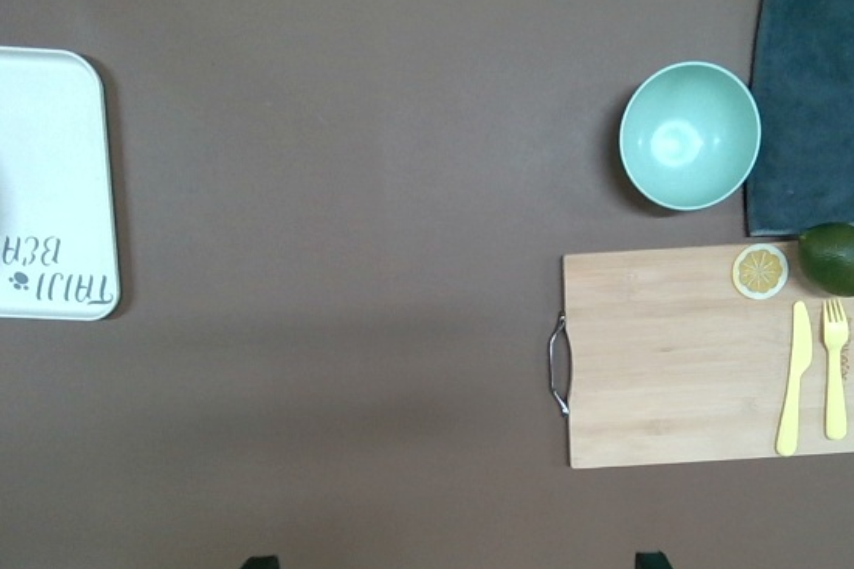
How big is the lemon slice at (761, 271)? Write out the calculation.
Actual size ≈ 5.9 cm
Edge pixels: (732, 271), (788, 271)
Apparent size = 788 - 732 = 56 px
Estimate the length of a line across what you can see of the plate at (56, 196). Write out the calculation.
Actual size ≈ 26.8 cm
Edge pixels: (59, 50), (59, 318)
Apparent size = 318 - 50 = 268 px
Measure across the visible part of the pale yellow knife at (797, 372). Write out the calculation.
Actual size ≈ 16.5 cm
Edge pixels: (786, 455), (806, 308)
Apparent size = √((806 - 786)² + (455 - 308)²) = 148 px
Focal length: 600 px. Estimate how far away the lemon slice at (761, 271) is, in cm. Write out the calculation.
Distance from the camera = focal length × actual size / apparent size = 600 × 5.9 / 56 = 63.2 cm
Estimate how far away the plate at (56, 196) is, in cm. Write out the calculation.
Distance from the camera = focal length × actual size / apparent size = 600 × 26.8 / 268 = 60.0 cm
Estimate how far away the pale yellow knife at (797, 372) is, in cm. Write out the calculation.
Distance from the camera = focal length × actual size / apparent size = 600 × 16.5 / 148 = 66.9 cm
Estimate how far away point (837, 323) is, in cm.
63.5
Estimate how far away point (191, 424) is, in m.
0.662
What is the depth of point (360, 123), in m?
0.602
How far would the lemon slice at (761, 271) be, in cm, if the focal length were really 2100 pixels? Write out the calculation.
Distance from the camera = focal length × actual size / apparent size = 2100 × 5.9 / 56 = 221.2 cm
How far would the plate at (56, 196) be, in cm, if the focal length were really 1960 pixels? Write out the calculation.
Distance from the camera = focal length × actual size / apparent size = 1960 × 26.8 / 268 = 196.0 cm
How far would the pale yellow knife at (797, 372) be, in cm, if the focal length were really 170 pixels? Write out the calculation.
Distance from the camera = focal length × actual size / apparent size = 170 × 16.5 / 148 = 19.0 cm
